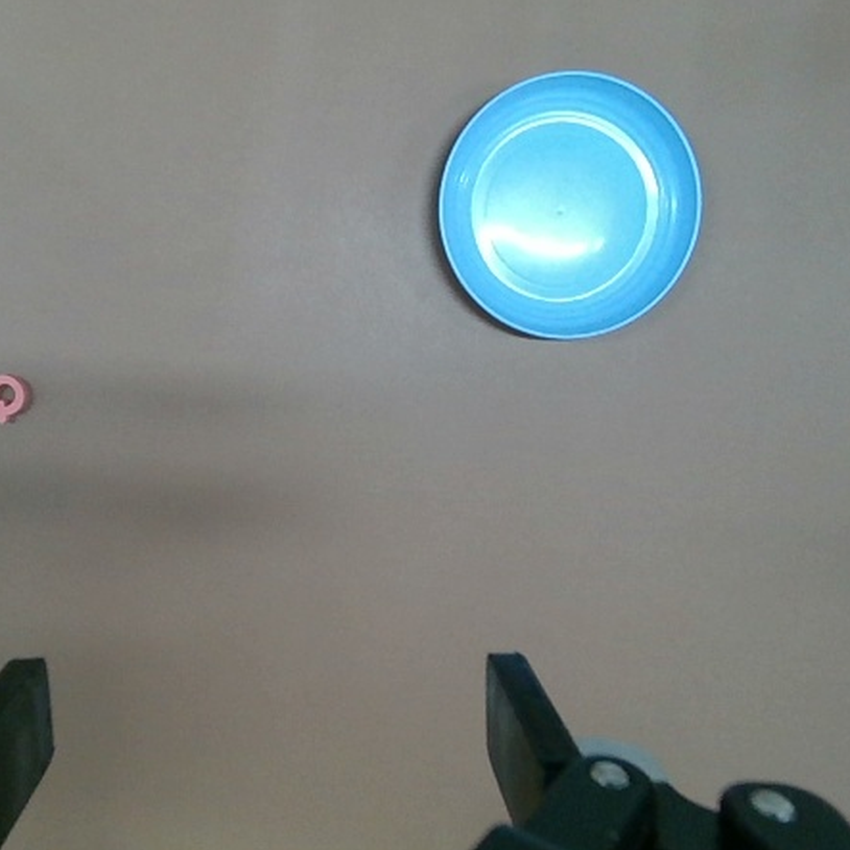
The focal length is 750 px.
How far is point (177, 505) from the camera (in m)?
0.604
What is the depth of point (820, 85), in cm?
56.6
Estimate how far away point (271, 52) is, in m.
0.566
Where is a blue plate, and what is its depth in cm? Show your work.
Position in the image: (572, 188)
Endpoints: (570, 71), (570, 338)
Apparent size = 338 − 71 = 267 px
True size ≈ 19.8 cm
Distance from the camera = focal length × true size ÷ apparent size = 750 × 19.8 ÷ 267 = 55.6 cm
